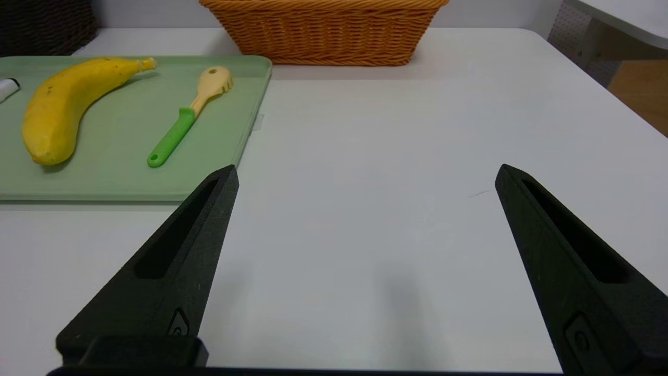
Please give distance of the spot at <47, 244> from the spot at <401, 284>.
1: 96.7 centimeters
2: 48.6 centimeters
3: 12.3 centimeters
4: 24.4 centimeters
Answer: 4
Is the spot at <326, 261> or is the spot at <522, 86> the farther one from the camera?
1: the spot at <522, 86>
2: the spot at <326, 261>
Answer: 1
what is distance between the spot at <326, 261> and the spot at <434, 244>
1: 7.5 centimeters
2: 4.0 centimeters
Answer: 1
